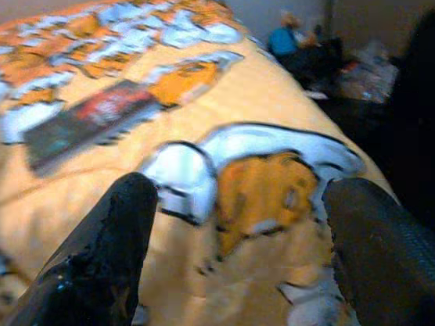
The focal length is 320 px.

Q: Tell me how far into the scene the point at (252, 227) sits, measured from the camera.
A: approximately 15.4 inches
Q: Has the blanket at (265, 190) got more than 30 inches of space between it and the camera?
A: no
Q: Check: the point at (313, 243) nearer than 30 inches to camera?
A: yes
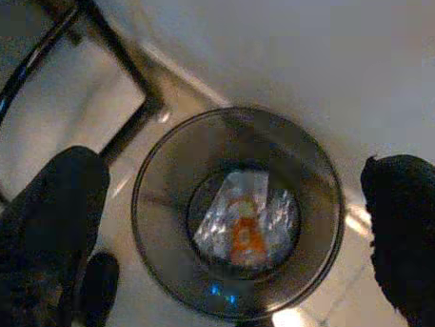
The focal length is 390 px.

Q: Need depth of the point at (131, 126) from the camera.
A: approximately 27.2 inches
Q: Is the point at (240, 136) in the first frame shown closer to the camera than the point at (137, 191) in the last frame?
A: yes
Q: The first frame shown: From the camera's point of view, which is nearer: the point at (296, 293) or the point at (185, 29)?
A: the point at (296, 293)
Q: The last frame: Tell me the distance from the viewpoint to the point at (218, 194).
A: approximately 25.0 inches
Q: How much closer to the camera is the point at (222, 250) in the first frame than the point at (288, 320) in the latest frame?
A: 9.1 inches
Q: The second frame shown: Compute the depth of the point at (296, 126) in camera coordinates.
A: approximately 17.2 inches
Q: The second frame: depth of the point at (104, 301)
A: approximately 26.2 inches
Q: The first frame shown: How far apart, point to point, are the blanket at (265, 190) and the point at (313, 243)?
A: approximately 4.5 inches
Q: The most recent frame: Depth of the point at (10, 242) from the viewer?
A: approximately 2.5 inches
